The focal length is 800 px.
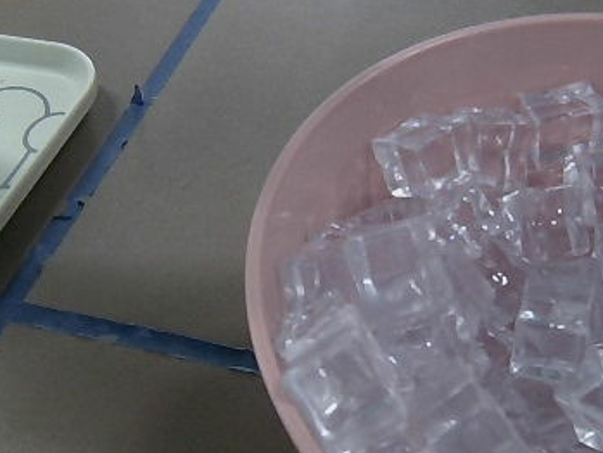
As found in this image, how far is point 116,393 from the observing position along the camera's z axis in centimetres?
28.4

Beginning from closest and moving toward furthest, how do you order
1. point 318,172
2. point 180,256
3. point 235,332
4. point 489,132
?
point 318,172, point 489,132, point 235,332, point 180,256

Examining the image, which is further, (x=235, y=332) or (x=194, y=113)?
(x=194, y=113)

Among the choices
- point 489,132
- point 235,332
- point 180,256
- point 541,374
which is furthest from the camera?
point 180,256

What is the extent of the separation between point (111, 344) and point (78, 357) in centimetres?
1.2

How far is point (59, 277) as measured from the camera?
322mm

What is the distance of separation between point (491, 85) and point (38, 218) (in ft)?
0.636

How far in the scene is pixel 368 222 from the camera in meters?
0.248

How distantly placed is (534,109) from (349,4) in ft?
0.668

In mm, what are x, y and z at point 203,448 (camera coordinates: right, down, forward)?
(-33, 74, 266)

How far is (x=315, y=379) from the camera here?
7.46 inches

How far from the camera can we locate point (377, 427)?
7.30 inches

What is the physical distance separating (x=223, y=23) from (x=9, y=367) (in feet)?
0.737

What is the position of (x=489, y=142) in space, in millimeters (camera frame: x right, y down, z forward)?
(63, -28, 266)

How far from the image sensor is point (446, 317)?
22.4 cm

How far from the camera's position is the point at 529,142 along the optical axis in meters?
0.268

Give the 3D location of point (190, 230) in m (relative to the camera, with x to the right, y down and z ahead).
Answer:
(-0.045, 0.002, 0.336)

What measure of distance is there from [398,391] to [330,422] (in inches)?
0.83

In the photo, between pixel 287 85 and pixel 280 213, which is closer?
pixel 280 213

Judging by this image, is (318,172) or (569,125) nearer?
(318,172)

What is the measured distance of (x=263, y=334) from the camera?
19.3 cm

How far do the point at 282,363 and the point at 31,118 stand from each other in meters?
0.247

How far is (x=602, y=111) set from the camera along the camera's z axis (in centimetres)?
26.8
